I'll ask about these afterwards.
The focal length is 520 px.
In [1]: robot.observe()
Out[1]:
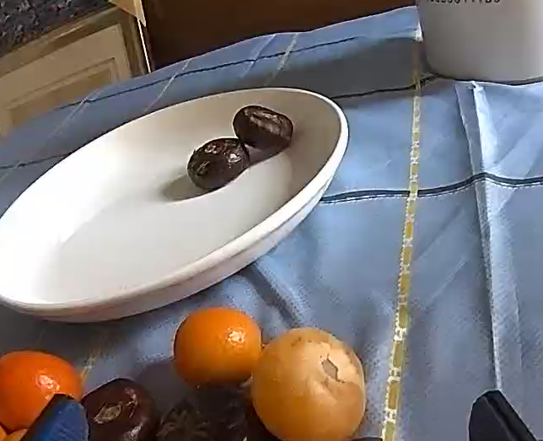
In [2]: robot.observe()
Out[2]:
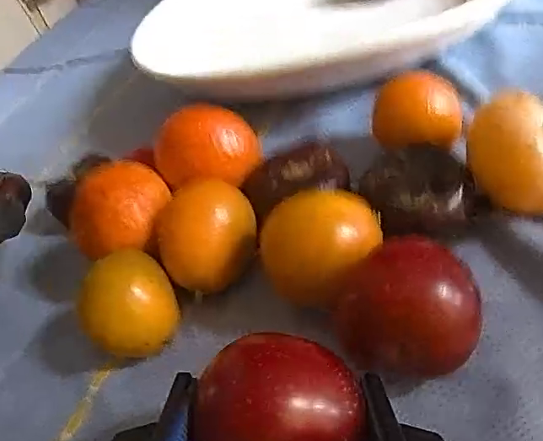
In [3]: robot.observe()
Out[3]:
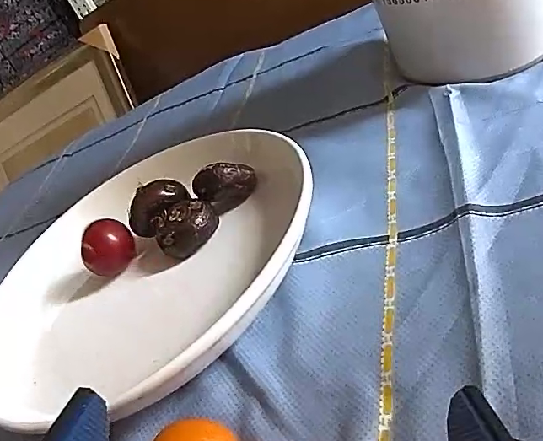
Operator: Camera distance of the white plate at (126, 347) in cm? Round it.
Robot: I'd say 29 centimetres.
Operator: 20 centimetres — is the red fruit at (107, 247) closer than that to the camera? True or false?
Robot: False
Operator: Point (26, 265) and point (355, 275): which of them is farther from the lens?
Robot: Point (26, 265) sits farther back.
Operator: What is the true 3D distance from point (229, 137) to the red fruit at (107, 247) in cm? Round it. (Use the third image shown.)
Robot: Close to 12 centimetres.
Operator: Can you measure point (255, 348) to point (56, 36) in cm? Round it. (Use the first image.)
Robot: approx 136 centimetres
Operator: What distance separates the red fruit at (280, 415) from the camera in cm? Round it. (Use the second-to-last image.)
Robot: Approximately 10 centimetres.
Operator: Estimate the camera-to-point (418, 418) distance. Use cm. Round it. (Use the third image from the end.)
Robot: Maybe 17 centimetres.
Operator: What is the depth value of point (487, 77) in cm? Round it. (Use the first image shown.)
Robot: I'd estimate 38 centimetres.
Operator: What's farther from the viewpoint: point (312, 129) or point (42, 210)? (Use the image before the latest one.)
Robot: Point (42, 210), it's more distant.
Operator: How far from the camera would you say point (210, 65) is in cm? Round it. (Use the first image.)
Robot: Point (210, 65) sits about 65 centimetres away.
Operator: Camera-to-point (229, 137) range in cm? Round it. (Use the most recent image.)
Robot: I'd say 38 centimetres.
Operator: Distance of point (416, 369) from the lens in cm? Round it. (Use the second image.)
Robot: 13 centimetres, roughly.
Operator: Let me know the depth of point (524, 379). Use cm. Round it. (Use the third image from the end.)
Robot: 17 centimetres.
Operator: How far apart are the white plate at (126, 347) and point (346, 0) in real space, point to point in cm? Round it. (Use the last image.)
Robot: About 102 centimetres apart.
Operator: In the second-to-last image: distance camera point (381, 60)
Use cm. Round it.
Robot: 23 centimetres or so.
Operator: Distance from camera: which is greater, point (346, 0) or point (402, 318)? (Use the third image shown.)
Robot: Point (346, 0) is further away.
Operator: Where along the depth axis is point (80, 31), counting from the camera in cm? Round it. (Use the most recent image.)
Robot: It's about 131 centimetres away.
